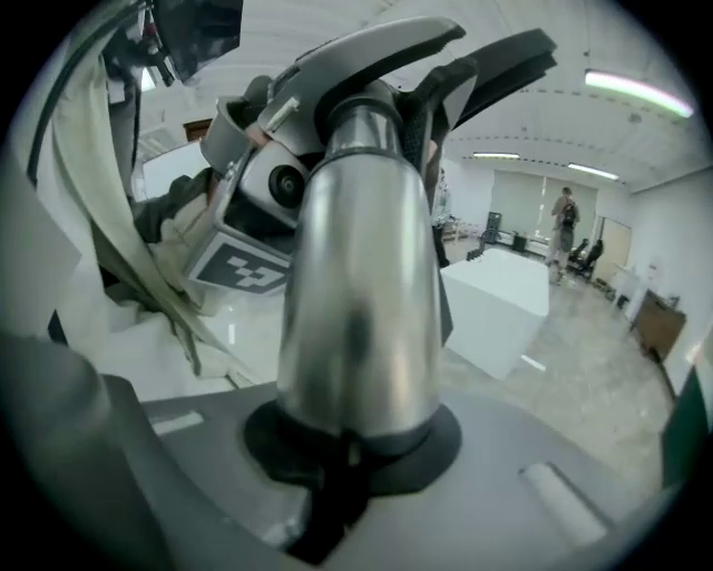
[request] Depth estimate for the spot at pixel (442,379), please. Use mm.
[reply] about 931 mm
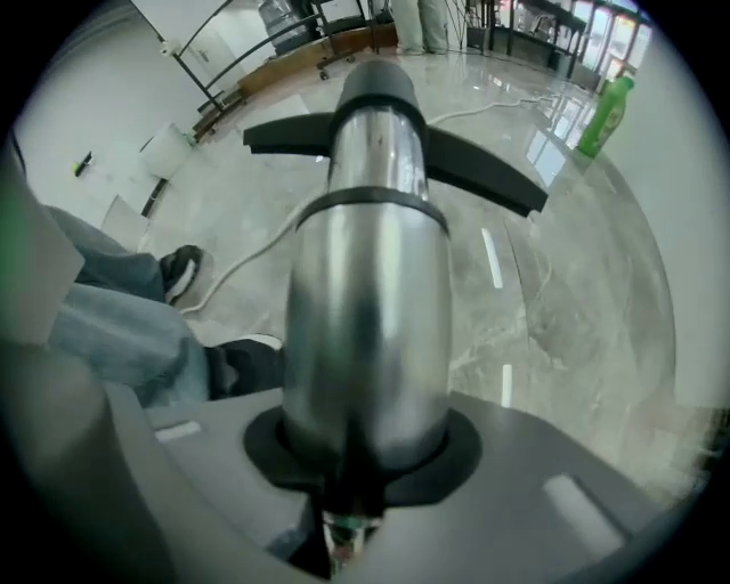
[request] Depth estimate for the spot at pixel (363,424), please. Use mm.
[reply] about 46 mm
